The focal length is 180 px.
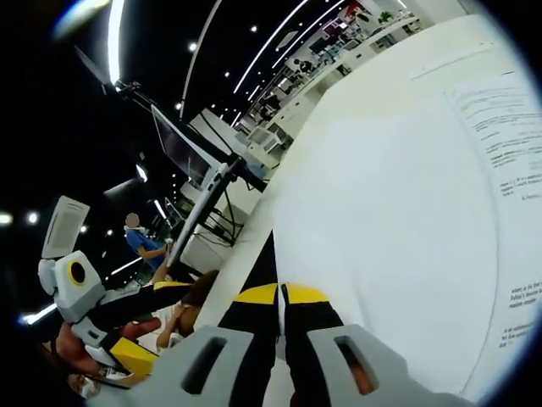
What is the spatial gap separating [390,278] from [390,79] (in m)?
0.428

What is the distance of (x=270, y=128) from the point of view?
9.898 feet

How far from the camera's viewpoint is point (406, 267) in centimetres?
8.9

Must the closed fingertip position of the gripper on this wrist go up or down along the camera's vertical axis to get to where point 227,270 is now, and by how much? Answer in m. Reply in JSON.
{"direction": "down", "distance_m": 0.076}

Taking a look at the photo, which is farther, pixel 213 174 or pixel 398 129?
pixel 213 174

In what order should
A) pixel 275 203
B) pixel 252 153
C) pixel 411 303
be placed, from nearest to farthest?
pixel 411 303
pixel 275 203
pixel 252 153

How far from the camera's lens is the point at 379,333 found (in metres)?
0.074

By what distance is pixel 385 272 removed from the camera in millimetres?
101

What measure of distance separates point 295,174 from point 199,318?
40.4 cm

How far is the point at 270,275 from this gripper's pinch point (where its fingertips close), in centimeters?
10.4

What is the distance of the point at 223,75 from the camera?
366.8 cm

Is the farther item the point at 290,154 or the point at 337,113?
the point at 290,154

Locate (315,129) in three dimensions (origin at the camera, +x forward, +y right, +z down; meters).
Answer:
(0.487, 0.112, -0.232)

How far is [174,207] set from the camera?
1193mm

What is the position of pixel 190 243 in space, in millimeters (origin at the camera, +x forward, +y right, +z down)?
(1430, -765, 318)

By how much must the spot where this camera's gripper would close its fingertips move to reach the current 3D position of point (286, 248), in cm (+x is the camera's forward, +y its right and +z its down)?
(10.8, 0.8, -0.8)

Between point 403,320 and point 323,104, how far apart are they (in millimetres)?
753

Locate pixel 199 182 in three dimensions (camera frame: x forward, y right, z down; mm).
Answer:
(596, -281, -90)

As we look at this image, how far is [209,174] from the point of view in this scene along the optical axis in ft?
1.405

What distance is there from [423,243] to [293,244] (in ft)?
0.521

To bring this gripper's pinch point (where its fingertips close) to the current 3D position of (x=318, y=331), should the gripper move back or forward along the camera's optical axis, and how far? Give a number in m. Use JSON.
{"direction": "back", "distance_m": 0.065}

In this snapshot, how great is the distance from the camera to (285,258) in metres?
0.220

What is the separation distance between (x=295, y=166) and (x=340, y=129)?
142mm

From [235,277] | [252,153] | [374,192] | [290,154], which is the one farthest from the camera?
[252,153]

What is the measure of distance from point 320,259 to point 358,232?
4.6 cm

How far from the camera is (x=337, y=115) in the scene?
40.3 centimetres

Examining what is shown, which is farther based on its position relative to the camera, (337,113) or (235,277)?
(337,113)
